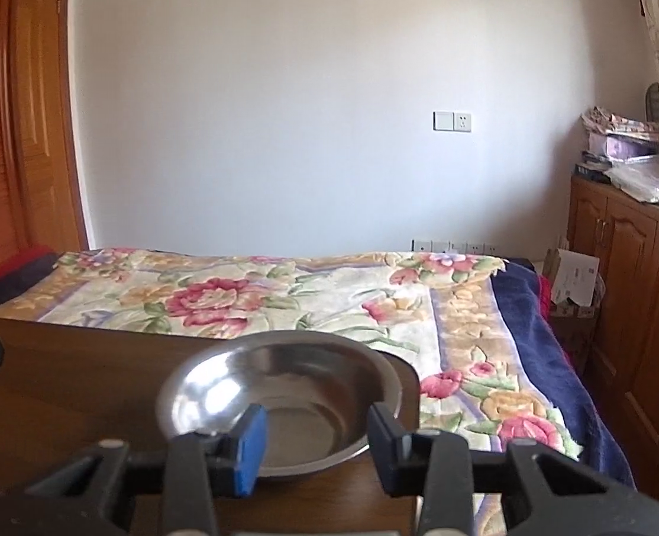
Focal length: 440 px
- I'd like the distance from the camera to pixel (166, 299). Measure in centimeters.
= 108.9
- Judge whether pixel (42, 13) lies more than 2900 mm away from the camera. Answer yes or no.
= No
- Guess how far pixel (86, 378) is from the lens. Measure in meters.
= 0.300
